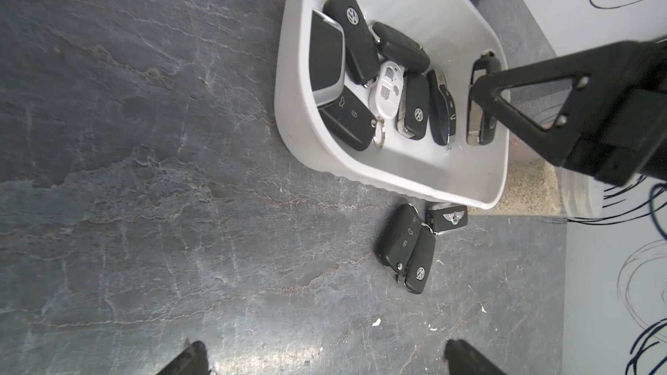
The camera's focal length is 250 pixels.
**What horizontal direction in the frame should the white storage box at (428, 9) be shifted so that it lines up with the gripper?**
left

**Left or right: which lateral move takes the gripper away from the car key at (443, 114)?**
left

**Compared with the white storage box at (428, 9), is the car key down or up in the picture?**
down

